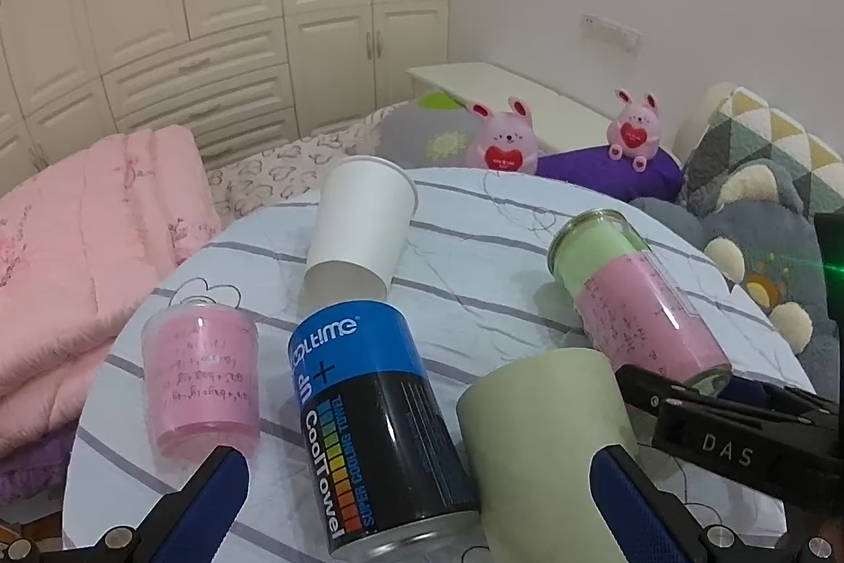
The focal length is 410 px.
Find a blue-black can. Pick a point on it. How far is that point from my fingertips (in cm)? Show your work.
Where the fingertips would meet: at (415, 438), depth ≈ 13.1 cm
Blue-black can: at (393, 490), depth ≈ 14.0 cm
Forward = object depth - fingertip depth = 14.0 - 13.1 = 0.9 cm
Right of the fingertips ≈ -0.8 cm
Down from the fingertips ≈ 2.2 cm
Distance = sqrt(forward^2 + right^2 + down^2) = sqrt(0.9^2 + (-0.8)^2 + 2.2^2) = 2.5 cm
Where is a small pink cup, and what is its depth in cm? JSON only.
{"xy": [199, 347], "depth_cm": 18.5}
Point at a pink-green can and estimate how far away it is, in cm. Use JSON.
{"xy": [635, 314], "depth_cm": 20.1}
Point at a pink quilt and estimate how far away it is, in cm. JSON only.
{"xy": [132, 196], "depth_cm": 74.9}
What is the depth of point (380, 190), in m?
0.26
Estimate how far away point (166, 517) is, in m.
0.07
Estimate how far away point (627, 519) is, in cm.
8.3
